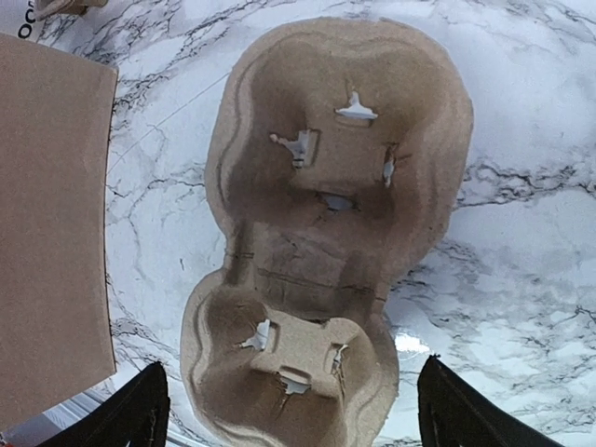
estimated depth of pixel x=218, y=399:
15.7 cm
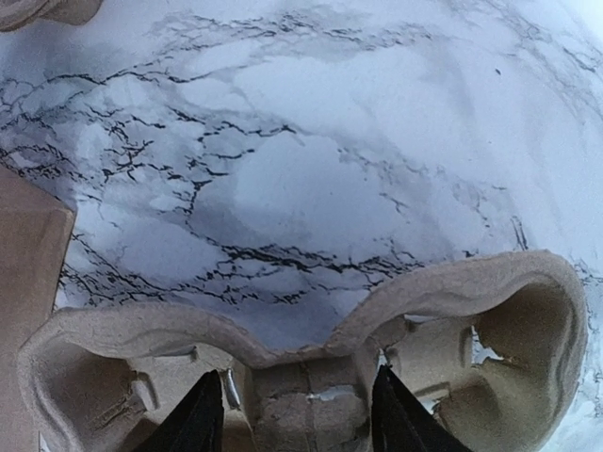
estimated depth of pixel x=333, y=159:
12.1 cm
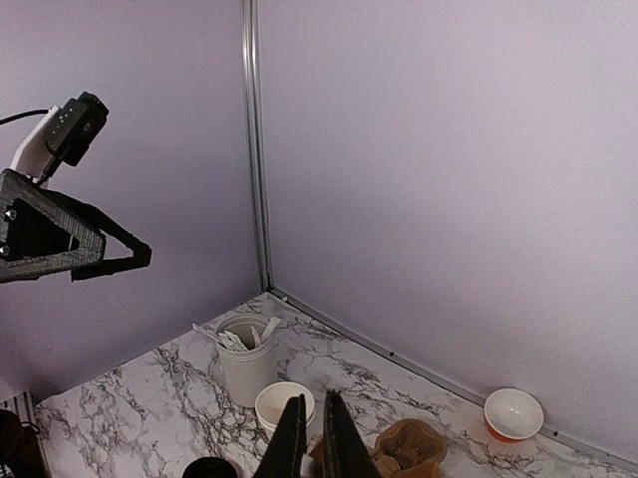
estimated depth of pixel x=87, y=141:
22.2 cm
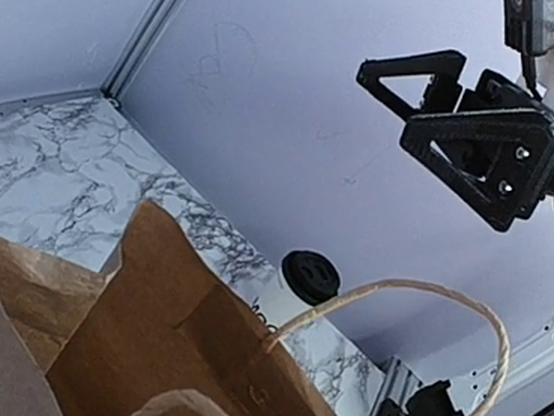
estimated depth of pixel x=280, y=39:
79.8 cm
